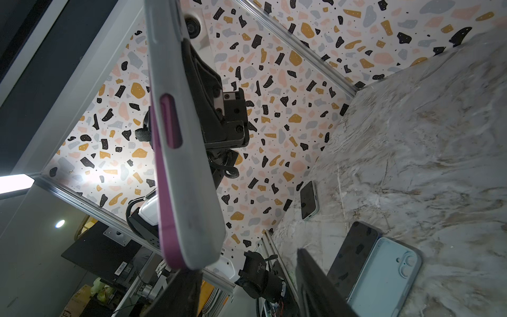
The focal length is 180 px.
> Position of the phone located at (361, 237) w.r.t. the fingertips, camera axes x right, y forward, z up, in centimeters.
24.2, 28.8, -11.2
